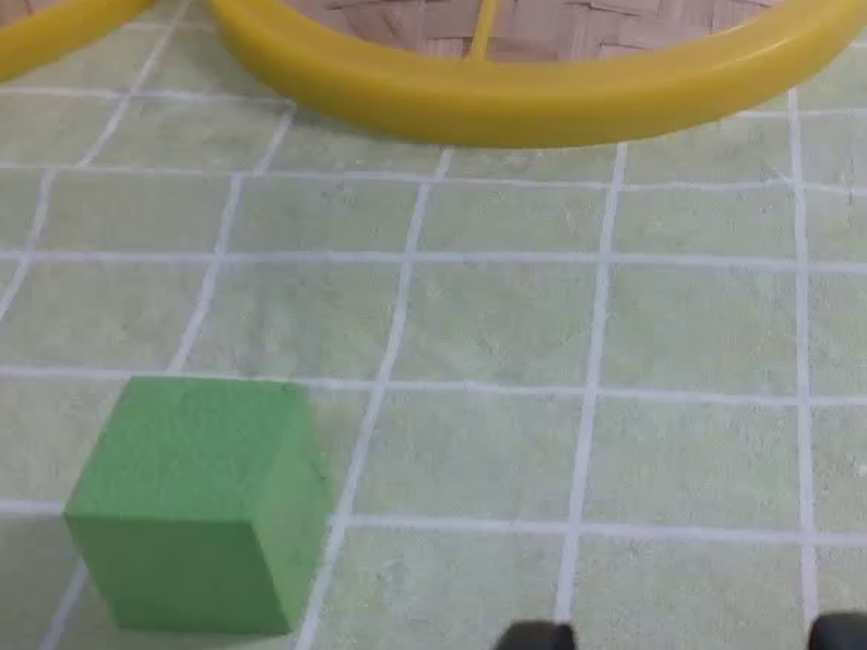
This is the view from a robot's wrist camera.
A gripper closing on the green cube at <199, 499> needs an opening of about 5.0 cm.
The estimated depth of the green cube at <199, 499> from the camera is 23.6 cm.
